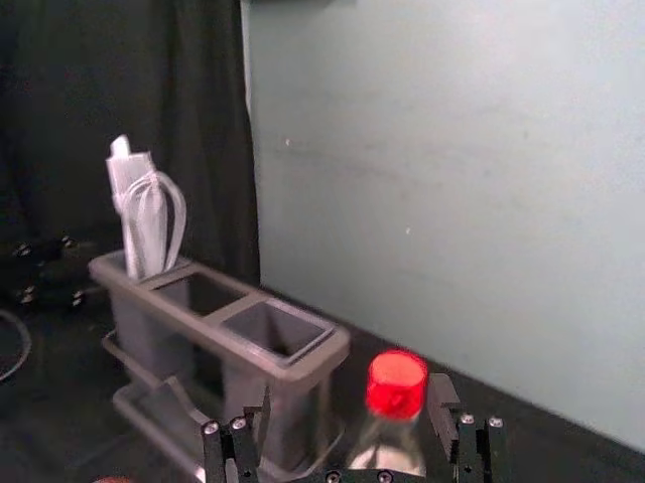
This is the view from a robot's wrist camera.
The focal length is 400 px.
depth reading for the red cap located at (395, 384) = 0.202 meters
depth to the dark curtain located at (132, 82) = 0.804 meters
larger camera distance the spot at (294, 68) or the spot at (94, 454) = the spot at (294, 68)
